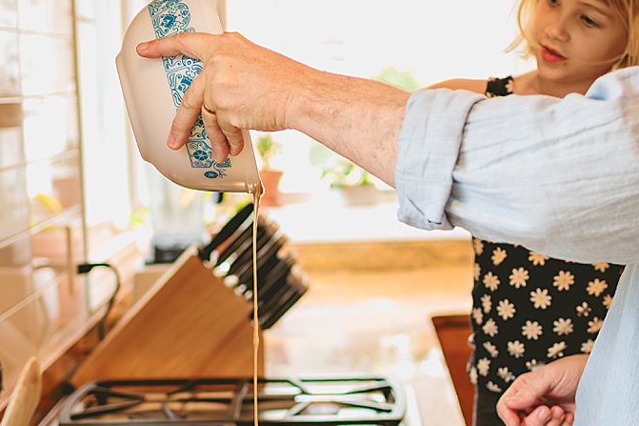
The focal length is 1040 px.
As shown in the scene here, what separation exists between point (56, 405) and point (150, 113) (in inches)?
29.4

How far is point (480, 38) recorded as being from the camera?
3.17 m

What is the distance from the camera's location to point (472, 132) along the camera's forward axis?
0.72 m

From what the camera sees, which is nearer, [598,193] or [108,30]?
[598,193]

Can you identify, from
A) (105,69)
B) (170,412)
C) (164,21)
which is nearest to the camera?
(164,21)

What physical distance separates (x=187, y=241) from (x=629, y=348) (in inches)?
59.4

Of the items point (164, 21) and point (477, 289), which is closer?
point (164, 21)

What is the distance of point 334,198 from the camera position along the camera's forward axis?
3253 mm

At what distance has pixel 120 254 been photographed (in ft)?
7.72

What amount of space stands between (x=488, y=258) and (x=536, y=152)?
929 mm

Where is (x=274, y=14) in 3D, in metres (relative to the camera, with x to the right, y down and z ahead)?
(-0.13, -0.59, 3.13)

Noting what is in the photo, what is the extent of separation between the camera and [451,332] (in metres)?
2.28

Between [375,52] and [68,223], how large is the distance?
5.04ft

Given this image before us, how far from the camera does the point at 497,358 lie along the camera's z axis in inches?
62.7

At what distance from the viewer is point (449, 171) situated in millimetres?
721

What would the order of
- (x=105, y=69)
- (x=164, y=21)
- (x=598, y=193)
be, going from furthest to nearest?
1. (x=105, y=69)
2. (x=164, y=21)
3. (x=598, y=193)

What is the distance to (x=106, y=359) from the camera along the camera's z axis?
5.55ft

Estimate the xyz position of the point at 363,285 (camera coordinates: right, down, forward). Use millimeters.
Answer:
(117, 191, 2763)

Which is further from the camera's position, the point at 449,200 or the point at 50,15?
the point at 50,15

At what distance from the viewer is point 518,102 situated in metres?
0.72

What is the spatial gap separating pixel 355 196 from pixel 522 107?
2.54 metres

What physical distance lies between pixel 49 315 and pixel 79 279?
0.24 meters

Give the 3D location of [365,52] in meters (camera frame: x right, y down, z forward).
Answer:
(0.14, -0.49, 3.18)
